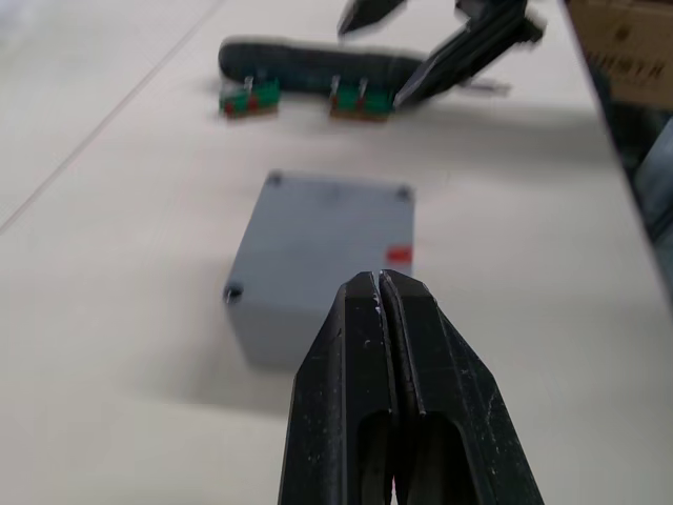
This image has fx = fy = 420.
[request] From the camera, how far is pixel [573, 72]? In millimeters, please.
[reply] ~386 mm
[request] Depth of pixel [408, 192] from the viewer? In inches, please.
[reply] ~7.7 in
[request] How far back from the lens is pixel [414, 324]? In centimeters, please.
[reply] ~6.9 cm
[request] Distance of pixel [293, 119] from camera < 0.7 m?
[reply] yes
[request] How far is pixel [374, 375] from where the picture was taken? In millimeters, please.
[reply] ~61 mm
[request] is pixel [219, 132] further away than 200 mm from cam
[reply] yes
